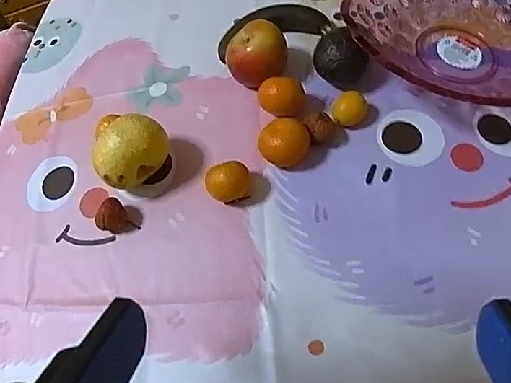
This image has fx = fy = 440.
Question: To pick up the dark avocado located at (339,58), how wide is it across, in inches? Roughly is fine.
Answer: Approximately 2 inches

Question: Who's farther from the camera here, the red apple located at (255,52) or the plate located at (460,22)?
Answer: The plate

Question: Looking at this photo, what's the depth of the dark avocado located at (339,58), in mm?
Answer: Approximately 417 millimeters

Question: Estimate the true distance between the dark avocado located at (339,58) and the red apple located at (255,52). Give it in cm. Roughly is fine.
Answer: Approximately 8 centimeters

